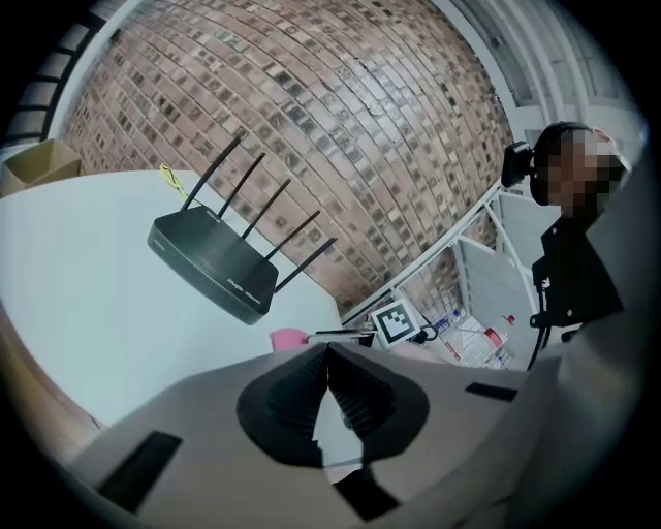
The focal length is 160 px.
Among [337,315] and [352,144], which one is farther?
[337,315]

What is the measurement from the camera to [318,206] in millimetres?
566

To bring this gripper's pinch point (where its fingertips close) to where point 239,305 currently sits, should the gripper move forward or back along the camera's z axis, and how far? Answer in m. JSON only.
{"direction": "forward", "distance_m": 0.129}

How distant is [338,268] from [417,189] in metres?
0.499

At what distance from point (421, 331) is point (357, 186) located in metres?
0.519

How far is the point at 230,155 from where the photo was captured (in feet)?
1.414

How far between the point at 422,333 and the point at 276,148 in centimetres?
66.5

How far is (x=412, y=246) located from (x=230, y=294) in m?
0.760

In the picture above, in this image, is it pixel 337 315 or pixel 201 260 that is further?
pixel 337 315

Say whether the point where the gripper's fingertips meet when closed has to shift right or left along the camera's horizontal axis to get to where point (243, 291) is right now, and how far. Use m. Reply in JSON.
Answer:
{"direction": "left", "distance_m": 0.159}

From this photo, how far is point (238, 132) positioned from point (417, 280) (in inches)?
42.51

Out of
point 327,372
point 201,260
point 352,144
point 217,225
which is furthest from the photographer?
point 352,144

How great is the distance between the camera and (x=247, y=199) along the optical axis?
511 millimetres

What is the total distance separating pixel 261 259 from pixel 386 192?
20.85 inches

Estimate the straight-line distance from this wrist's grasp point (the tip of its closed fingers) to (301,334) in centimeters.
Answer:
20.6

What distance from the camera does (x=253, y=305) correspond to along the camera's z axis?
25.1 cm

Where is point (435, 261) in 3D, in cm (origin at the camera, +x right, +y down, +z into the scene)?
(60.1, 0.2, 78.4)

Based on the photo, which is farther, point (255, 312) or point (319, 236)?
point (319, 236)

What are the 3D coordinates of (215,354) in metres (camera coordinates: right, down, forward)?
(-0.163, 0.134, 0.175)

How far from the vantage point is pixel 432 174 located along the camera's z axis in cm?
56.9

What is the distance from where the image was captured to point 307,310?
48.2 cm

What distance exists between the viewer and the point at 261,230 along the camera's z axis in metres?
0.570

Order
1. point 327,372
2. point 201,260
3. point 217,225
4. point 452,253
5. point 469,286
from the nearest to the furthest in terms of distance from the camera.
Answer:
1. point 327,372
2. point 201,260
3. point 217,225
4. point 452,253
5. point 469,286

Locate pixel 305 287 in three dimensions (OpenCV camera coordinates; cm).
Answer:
(-9.1, 10.0, 58.3)

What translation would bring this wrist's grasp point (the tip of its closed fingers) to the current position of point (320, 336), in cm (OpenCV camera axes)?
(-2.3, 8.4, 16.0)

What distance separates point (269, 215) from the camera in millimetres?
550

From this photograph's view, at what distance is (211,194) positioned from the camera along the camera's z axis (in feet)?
1.430
